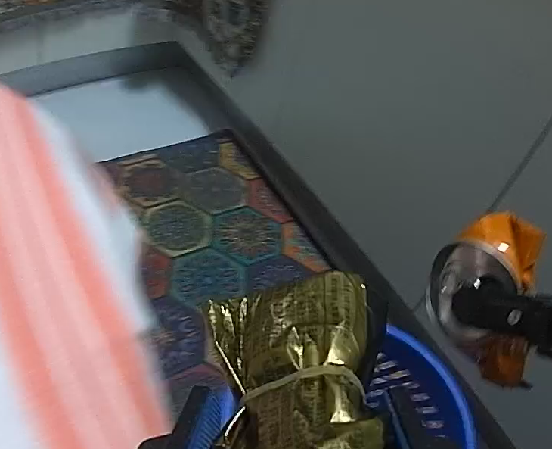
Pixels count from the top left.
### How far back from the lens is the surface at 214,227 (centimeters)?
84.9

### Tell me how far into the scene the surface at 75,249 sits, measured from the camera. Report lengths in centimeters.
19.3

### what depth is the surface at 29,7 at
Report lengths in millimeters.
798

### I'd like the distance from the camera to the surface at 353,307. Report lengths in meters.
0.119

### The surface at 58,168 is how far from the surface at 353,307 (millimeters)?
183

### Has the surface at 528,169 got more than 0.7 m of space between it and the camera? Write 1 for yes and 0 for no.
0

